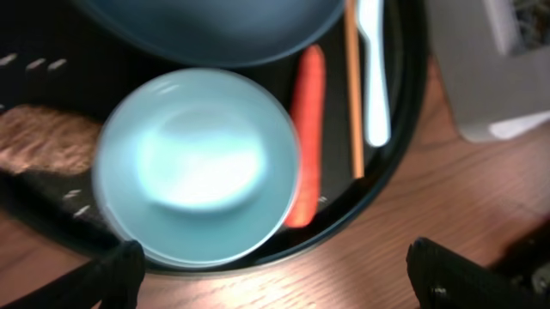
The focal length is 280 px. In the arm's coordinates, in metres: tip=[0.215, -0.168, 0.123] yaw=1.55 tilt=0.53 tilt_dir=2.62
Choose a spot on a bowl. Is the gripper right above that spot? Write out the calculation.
Bowl: pixel (195, 171)
Spot straight below the gripper: (232, 198)
Gap right in the image ≈ -0.028 m
Gap up in the image ≈ 0.020 m
Image right, in the arm's axes = (cos(yaw), sin(yaw)) = (cos(1.55), sin(1.55)) = (0.021, 1.000)
Image up, in the arm's axes = (-sin(yaw), cos(yaw)) = (-1.000, 0.021)
Move = gap right * image right + gap up * image up = -0.028 * (0.021, 1.000) + 0.020 * (-1.000, 0.021) = (-0.021, -0.028) m
Goal = tip + move = (0.215, -0.168) + (-0.021, -0.028) = (0.194, -0.196) m
Distance to move = sqrt((-0.021)^2 + (-0.028)^2) = 0.035 m
Lined up (within 0.02 m)? 0.035 >= 0.02, so no
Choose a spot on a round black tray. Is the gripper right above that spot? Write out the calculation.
Round black tray: pixel (48, 33)
Spot straight below the gripper: (232, 198)
Gap right in the image ≈ -0.124 m
Gap up in the image ≈ 0.114 m
Image right, in the arm's axes = (cos(yaw), sin(yaw)) = (cos(1.55), sin(1.55)) = (0.021, 1.000)
Image up, in the arm's axes = (-sin(yaw), cos(yaw)) = (-1.000, 0.021)
Move = gap right * image right + gap up * image up = -0.124 * (0.021, 1.000) + 0.114 * (-1.000, 0.021) = (-0.117, -0.122) m
Goal = tip + move = (0.215, -0.168) + (-0.117, -0.122) = (0.098, -0.290) m
Distance to move = sqrt((-0.117)^2 + (-0.122)^2) = 0.169 m
Lined up (within 0.02 m)? 0.169 >= 0.02, so no
